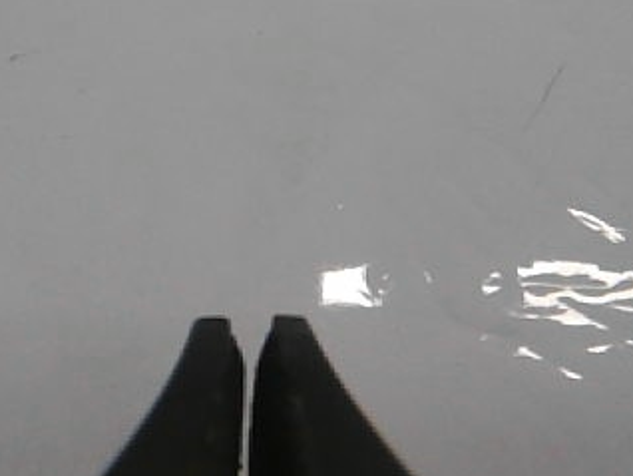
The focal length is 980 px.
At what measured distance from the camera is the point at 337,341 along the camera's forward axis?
0.656ft

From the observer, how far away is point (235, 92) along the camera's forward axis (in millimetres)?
203

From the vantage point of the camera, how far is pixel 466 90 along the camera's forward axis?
20.5 cm

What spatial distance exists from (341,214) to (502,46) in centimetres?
4.9

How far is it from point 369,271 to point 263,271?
0.070ft

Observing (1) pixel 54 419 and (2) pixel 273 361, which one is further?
(1) pixel 54 419

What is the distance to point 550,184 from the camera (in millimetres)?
204

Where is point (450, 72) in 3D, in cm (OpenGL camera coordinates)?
(2.8, 3.5, -20.5)

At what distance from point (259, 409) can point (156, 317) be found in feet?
0.340

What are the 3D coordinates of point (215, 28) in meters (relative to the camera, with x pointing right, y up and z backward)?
(-0.021, 0.044, -0.204)

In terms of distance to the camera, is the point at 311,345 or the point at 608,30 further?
the point at 608,30

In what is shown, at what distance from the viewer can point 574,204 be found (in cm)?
20.4

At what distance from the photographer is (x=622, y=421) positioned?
20.0 cm

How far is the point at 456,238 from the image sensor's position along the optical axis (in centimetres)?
20.3

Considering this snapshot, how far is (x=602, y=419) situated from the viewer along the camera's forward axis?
200 mm

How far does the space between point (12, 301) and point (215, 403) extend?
0.382 feet

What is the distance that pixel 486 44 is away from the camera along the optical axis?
20.6cm

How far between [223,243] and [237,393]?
0.106 m

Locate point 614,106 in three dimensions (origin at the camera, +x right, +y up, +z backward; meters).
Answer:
(0.061, 0.027, -0.206)

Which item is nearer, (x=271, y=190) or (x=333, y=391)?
(x=333, y=391)
